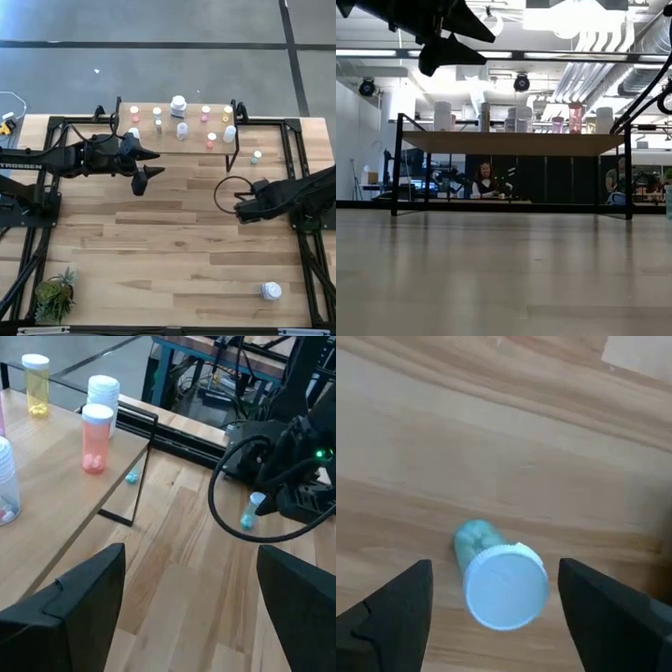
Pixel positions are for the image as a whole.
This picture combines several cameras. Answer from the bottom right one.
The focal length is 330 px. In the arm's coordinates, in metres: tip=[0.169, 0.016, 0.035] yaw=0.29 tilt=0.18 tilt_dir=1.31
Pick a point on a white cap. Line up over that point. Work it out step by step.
White cap: at (504, 586)
Going straight down, the gripper lands at: (502, 571)
Offset right in the image ≈ -0.001 m
Offset up in the image ≈ -0.001 m
Image right, in the arm's axes = (cos(yaw), sin(yaw)) = (cos(0.29), sin(0.29)) = (0.958, 0.286)
Image up, in the arm's axes = (-sin(yaw), cos(yaw)) = (-0.286, 0.958)
Move = offset right × image right + offset up × image up = -0.001 × (0.958, 0.286) + (-0.001) × (-0.286, 0.958) = (-0.001, -0.001) m
Goal = tip + move = (0.169, 0.016) + (-0.001, -0.001) = (0.168, 0.015) m
Length of the move = √((-0.001)² + (-0.001)²) = 0.001 m
Lined up before the move (within 0.02 m)? 0.001 < 0.02, so yes
